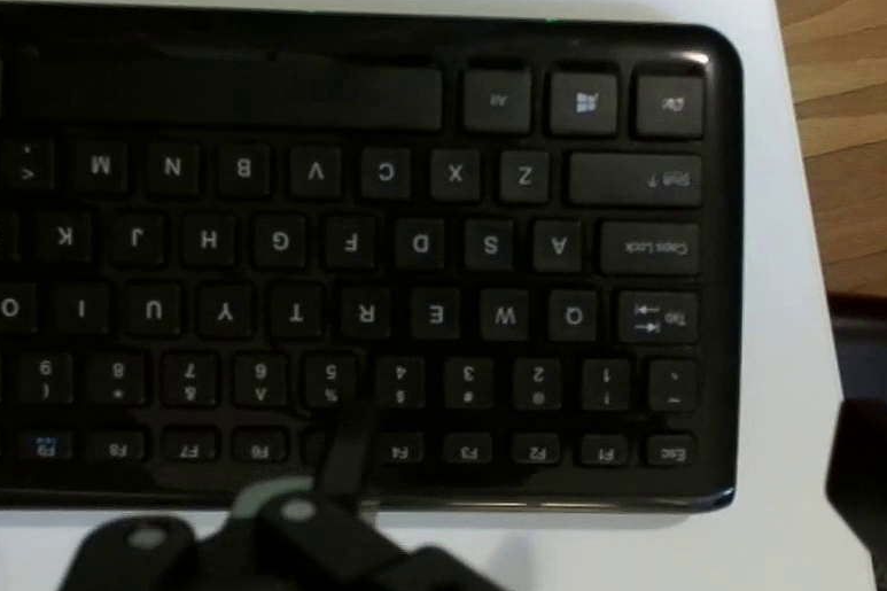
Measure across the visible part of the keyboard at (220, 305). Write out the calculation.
Actual span ≈ 13.6 cm
Edges: (219, 505), (222, 10)
Apparent span = √((222 − 219)² + (505 − 10)²) = 495 px
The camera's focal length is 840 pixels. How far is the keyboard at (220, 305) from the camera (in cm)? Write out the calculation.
Depth = focal length × actual span ÷ apparent span = 840 × 13.6 ÷ 495 = 23.1 cm
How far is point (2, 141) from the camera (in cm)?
22.4
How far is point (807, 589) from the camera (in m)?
0.264
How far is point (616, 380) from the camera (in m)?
0.234
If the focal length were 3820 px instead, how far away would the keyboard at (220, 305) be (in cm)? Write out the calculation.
Depth = focal length × actual span ÷ apparent span = 3820 × 13.6 ÷ 495 = 105.0 cm
